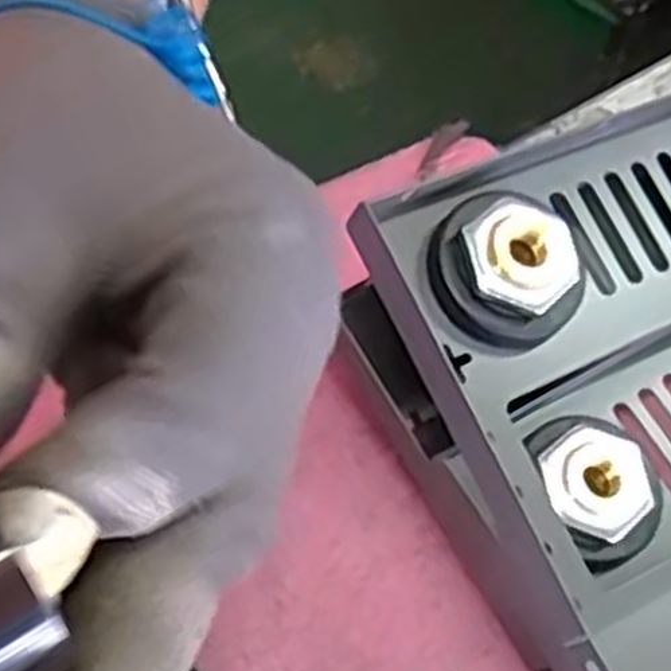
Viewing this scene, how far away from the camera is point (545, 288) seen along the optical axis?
250mm

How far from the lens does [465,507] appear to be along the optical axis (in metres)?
0.25

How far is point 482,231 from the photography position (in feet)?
0.82

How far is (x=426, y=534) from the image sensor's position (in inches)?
11.13

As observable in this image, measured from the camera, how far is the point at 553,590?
22.9 cm

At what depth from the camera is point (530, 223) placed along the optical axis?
257 mm

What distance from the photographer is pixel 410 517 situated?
0.934 feet

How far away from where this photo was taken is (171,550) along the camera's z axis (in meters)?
0.16

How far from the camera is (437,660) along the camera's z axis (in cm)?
27.2
